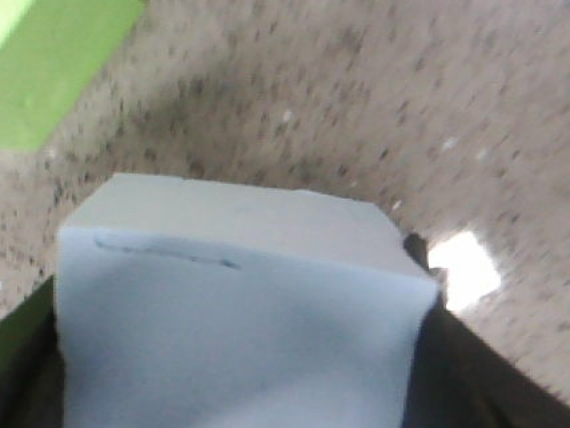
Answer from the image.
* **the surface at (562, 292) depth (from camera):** 20.7 centimetres
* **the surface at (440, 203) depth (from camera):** 20.7 centimetres
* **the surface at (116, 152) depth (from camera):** 21.0 centimetres
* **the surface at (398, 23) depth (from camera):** 20.3 centimetres
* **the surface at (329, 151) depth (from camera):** 20.7 centimetres
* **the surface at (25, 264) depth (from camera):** 21.4 centimetres
